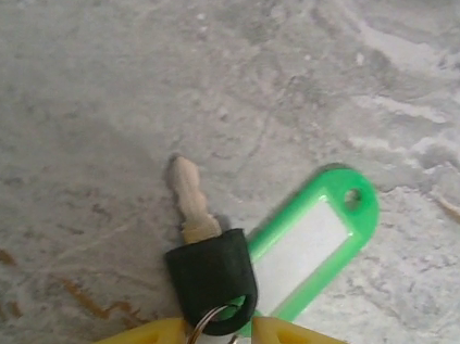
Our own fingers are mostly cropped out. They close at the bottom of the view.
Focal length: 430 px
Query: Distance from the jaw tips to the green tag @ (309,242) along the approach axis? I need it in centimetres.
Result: ~1.9 centimetres
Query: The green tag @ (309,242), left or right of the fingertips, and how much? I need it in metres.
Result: 0.023 metres to the right
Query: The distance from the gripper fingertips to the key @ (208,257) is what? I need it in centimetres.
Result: ~1.9 centimetres
